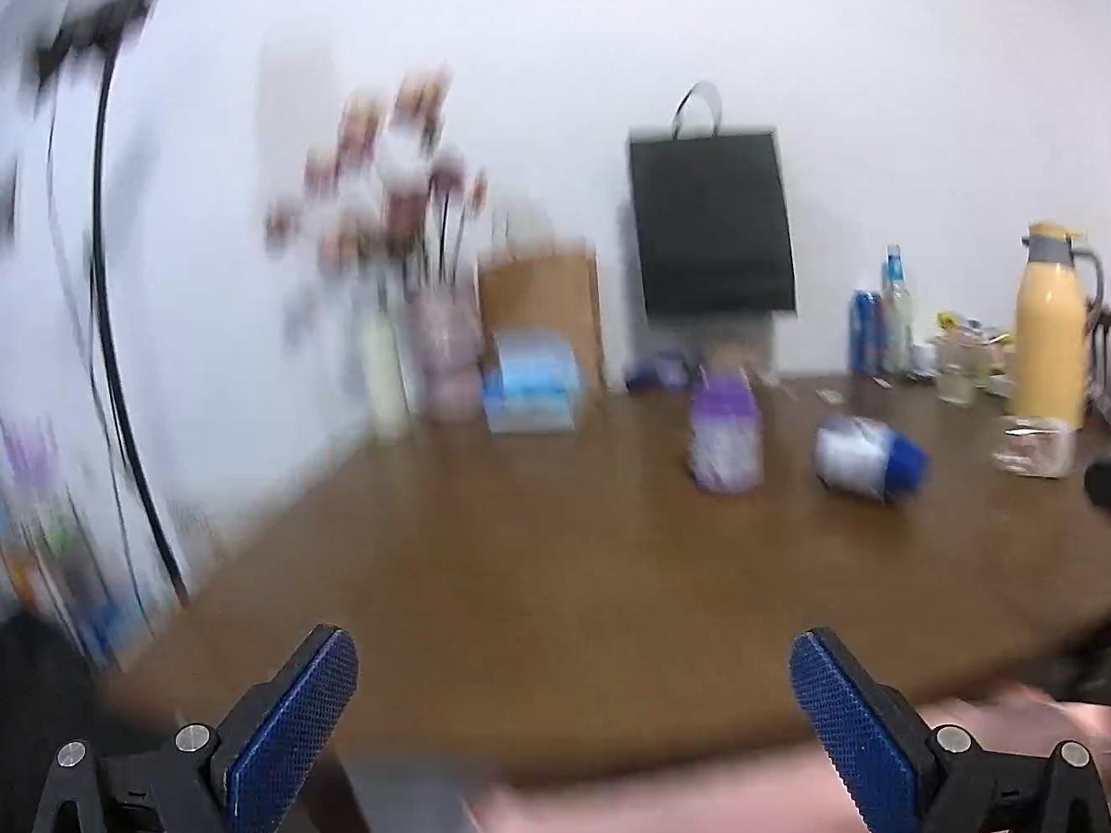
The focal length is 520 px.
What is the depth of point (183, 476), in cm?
103.5
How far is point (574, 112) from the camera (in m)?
0.75
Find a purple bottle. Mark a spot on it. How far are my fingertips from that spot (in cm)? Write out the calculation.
Where the fingertips would meet: pixel (571, 614), depth ≈ 13.1 cm
Purple bottle: pixel (726, 417), depth ≈ 42.4 cm
Forward = object depth - fingertip depth = 42.4 - 13.1 = 29.3 cm
Right of the fingertips ≈ 13.2 cm
Down from the fingertips ≈ -8.9 cm
Distance = √(forward² + right² + down²) = √(29.3² + 13.2² + (-8.9)²) = 33.3 cm
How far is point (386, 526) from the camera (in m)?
0.46
